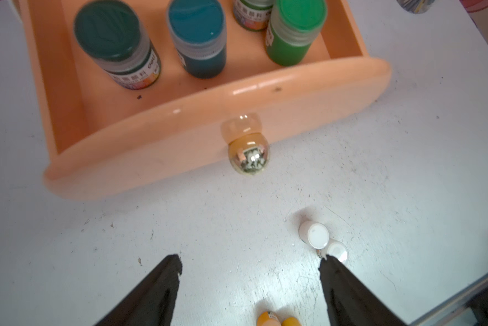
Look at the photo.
**Question:** I need the distance between the fingertips and the green paint can located at [298, 16]. Answer in a sentence.
**Answer:** The separation between the fingertips and the green paint can located at [298, 16] measures 13.8 cm.

**Question:** I need the distance between the fingertips and the peach drawer located at [125, 138]. Answer in a sentence.
**Answer:** The separation between the fingertips and the peach drawer located at [125, 138] measures 7.8 cm.

